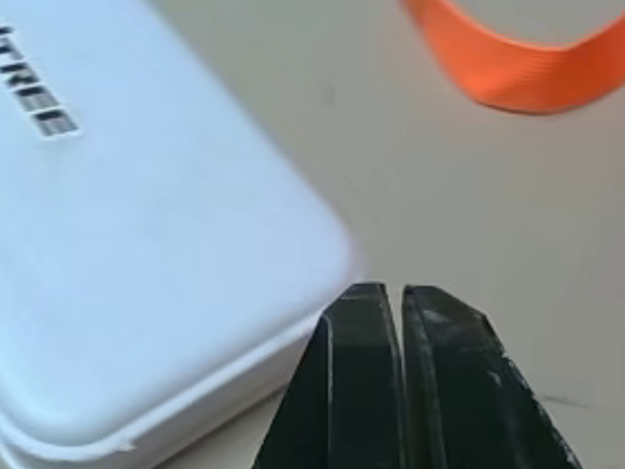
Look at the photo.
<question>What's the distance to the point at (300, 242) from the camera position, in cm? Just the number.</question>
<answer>20.2</answer>
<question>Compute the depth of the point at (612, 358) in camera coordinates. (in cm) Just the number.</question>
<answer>22.9</answer>
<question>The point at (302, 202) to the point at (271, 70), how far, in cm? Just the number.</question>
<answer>7.3</answer>
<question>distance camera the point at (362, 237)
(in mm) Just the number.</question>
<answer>237</answer>
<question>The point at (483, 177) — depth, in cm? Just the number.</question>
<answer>25.9</answer>
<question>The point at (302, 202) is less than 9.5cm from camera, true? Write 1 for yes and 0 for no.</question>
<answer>0</answer>
